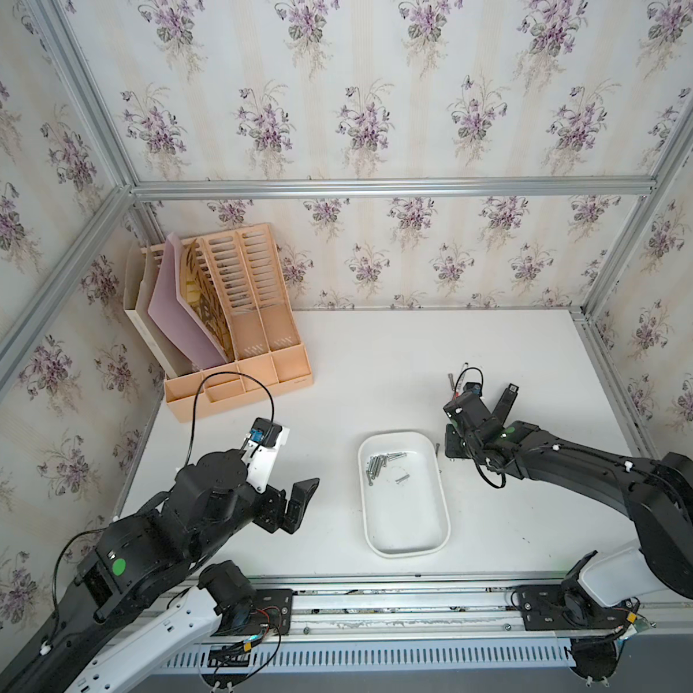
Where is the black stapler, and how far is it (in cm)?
(503, 406), 99.7 cm
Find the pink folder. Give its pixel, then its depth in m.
(163, 303), 0.839 m
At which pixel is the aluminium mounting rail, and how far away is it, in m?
(367, 612), 0.758 m
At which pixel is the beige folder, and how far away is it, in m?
(142, 264), 0.886 m
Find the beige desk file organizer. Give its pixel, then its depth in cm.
(237, 279), 111.2 cm
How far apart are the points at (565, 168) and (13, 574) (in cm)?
130.6
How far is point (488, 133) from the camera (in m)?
0.914
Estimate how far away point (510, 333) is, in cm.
120.9
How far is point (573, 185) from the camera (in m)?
0.965
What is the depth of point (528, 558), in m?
0.823
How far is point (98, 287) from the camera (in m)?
0.883
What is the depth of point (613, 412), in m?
1.015
